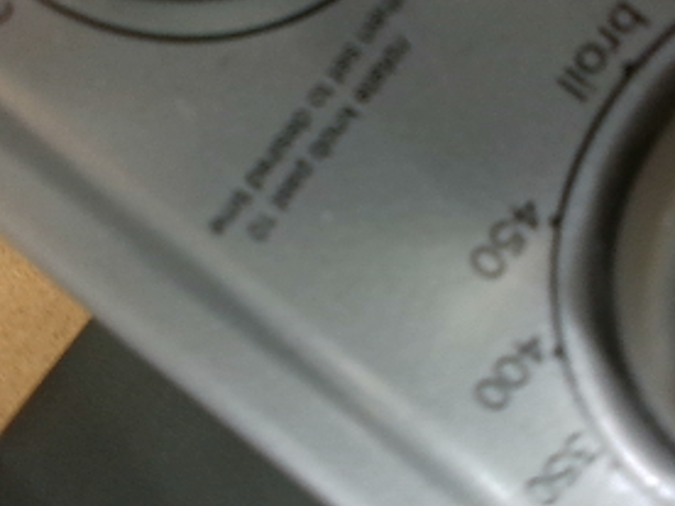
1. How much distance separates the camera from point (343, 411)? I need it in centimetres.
About 5.7 centimetres.
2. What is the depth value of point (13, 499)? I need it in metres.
About 0.465 metres.
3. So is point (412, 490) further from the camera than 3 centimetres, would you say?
Yes.
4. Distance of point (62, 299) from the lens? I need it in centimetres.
About 39.8 centimetres.
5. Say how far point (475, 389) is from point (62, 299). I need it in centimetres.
About 37.6 centimetres.
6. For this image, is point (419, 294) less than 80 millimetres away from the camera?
Yes.
